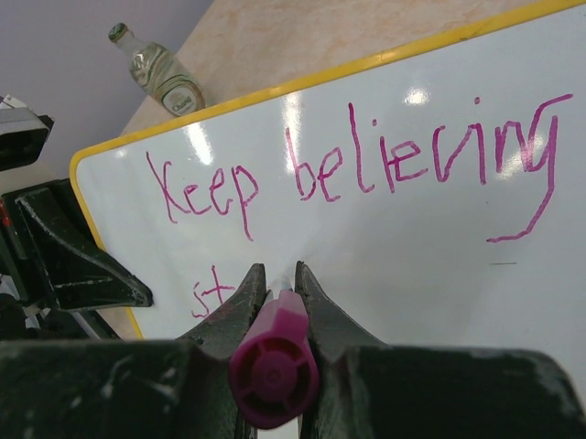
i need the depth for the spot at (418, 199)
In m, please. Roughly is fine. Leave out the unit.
0.18
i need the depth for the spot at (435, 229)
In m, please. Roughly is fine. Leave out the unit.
0.18
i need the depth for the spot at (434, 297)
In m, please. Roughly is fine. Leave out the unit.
0.19
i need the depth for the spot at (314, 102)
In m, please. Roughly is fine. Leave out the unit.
0.18
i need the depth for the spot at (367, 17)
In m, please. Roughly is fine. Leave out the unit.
0.50
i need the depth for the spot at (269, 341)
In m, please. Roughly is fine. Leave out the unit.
0.07
